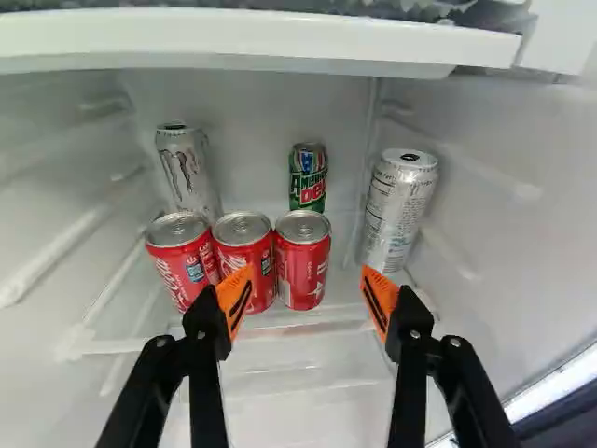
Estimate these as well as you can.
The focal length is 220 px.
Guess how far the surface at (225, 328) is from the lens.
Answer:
12.9 centimeters.
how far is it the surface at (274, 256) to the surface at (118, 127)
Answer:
28.7 centimeters.
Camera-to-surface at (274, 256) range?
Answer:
22.4 centimeters.
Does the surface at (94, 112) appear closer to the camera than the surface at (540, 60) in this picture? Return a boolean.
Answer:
False
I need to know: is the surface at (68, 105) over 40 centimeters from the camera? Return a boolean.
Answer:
False
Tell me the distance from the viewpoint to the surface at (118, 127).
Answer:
29.7 centimeters.
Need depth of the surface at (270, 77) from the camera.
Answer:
32.2 centimeters.
